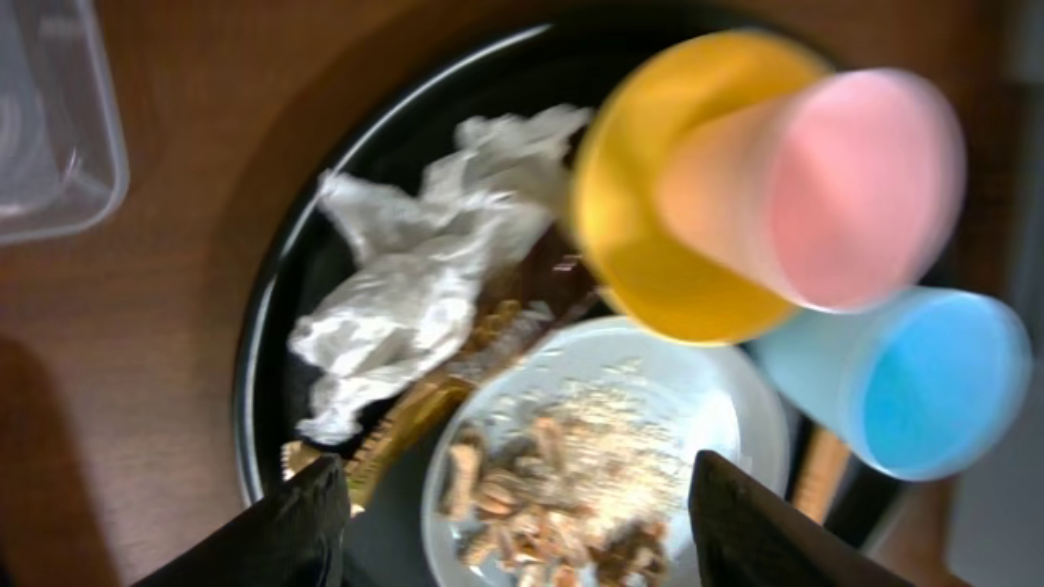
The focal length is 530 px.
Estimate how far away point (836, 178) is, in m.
0.17
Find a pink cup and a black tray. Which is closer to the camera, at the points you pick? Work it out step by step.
Pink cup: at (809, 186), depth ≈ 17.1 cm
Black tray: at (563, 59), depth ≈ 22.5 cm
Comparison: 17.1 < 22.5
Closer: pink cup
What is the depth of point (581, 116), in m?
0.22
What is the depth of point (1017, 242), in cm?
30.7
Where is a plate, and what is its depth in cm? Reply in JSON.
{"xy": [697, 390], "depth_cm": 27.3}
